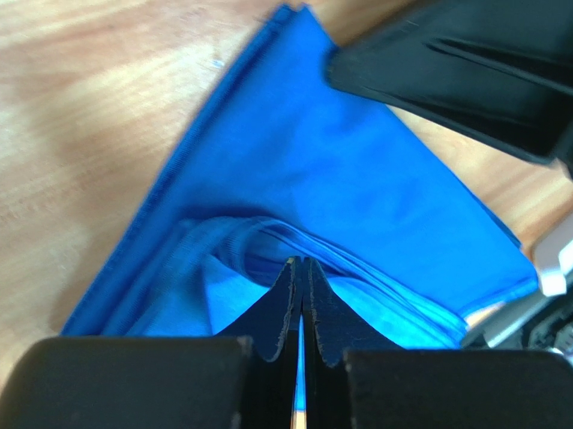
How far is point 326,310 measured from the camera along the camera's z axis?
0.093 metres

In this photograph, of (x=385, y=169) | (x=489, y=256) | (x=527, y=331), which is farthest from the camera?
(x=527, y=331)

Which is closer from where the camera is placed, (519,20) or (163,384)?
(163,384)

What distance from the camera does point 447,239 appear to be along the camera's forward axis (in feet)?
0.755

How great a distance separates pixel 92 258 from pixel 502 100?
0.149 m

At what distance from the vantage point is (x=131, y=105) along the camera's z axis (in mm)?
123

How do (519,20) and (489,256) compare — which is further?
(489,256)

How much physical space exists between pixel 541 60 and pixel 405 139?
70mm

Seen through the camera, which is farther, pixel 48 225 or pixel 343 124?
pixel 343 124

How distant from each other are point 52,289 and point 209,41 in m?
0.099

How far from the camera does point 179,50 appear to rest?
122mm

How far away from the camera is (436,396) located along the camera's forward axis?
30 millimetres

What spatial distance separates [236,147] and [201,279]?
0.171 ft

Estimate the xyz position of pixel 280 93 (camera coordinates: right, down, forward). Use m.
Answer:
(-0.002, -0.044, 0.141)

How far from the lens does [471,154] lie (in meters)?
0.212

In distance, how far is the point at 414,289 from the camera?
0.242 metres

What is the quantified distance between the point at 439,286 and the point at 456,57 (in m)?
0.170

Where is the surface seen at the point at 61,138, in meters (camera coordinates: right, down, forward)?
(-0.067, -0.023, 0.118)

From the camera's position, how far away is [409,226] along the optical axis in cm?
20.9

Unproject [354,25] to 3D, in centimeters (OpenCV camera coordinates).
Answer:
(2.6, -7.1, 14.6)

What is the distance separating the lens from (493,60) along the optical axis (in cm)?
11.4

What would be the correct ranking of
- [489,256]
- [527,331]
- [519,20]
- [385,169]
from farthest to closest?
1. [527,331]
2. [489,256]
3. [385,169]
4. [519,20]

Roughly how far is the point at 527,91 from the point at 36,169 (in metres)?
0.154
